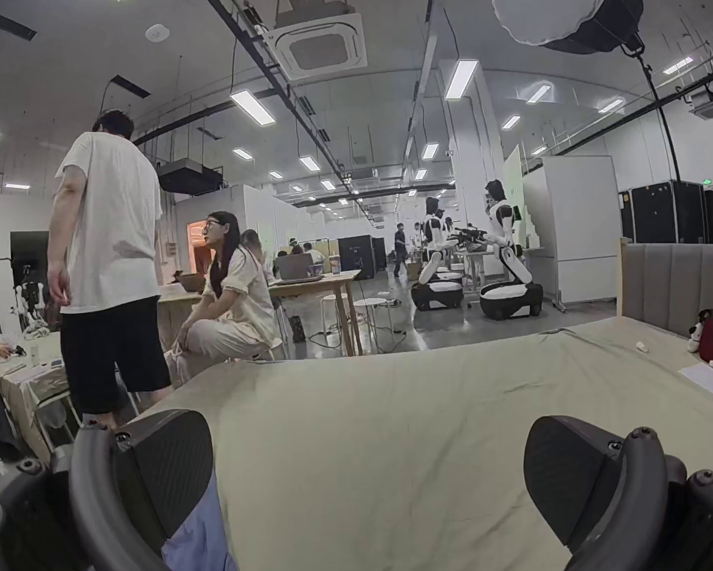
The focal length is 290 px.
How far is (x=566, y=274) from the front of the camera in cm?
268.3

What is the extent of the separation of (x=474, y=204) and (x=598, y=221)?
320.8 cm

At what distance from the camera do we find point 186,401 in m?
0.842

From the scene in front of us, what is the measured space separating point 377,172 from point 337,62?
5507 millimetres

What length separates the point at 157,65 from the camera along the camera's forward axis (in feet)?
11.343

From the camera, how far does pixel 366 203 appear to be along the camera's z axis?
314.26 inches

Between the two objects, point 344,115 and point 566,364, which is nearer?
point 566,364

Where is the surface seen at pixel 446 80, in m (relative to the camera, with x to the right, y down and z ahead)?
(1.923, -4.516, 5.062)

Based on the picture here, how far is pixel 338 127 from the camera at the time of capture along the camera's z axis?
7248mm

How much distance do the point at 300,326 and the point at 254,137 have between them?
6146 mm

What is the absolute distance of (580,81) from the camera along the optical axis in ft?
14.912

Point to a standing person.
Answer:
(111,260)

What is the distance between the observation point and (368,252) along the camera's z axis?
7748 mm

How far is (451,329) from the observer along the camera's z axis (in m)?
2.828

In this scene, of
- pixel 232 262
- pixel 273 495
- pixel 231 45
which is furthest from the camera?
pixel 231 45

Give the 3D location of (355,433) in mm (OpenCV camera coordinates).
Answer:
(-6, 356, 635)

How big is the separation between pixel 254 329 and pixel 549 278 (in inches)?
127.24

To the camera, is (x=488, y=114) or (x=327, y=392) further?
(x=488, y=114)
